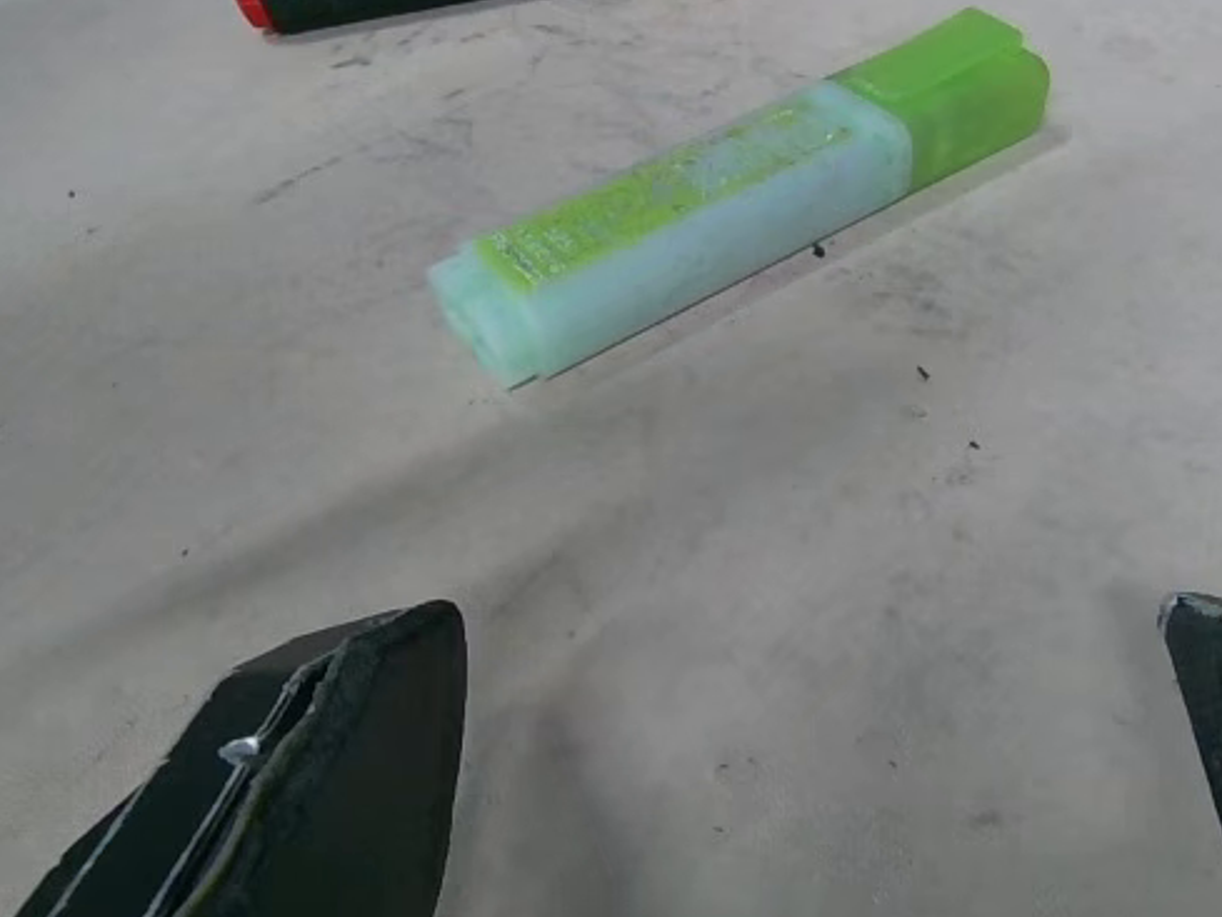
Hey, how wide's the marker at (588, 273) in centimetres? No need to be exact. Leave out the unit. 2
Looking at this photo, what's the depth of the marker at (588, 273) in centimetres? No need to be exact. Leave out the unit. 14
